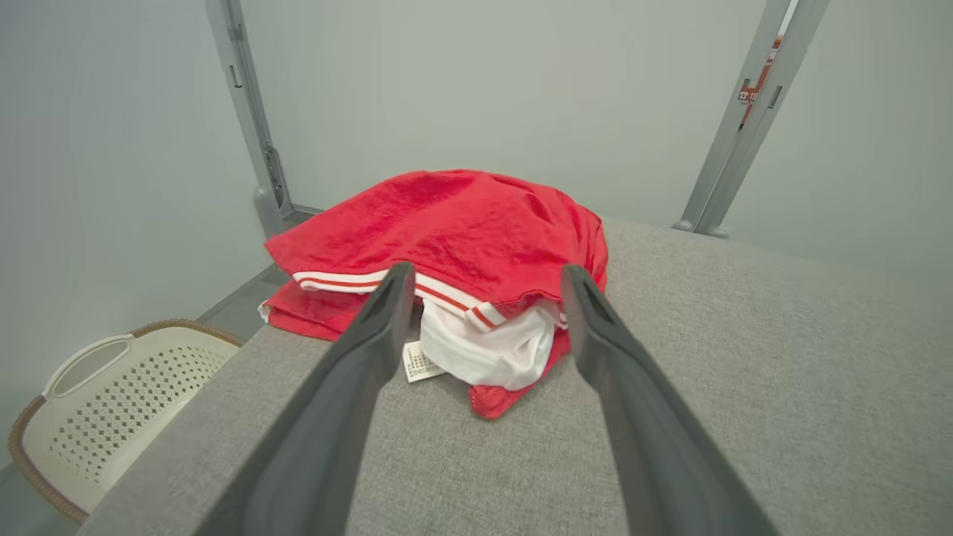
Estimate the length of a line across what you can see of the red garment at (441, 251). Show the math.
Real span ≈ 28.9 cm
Edge pixels: (275, 261), (604, 242)
Span in pixels = √((604 - 275)² + (261 - 242)²) = 330 px
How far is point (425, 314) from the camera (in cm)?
24.1
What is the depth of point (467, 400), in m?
0.238
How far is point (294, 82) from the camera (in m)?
0.819
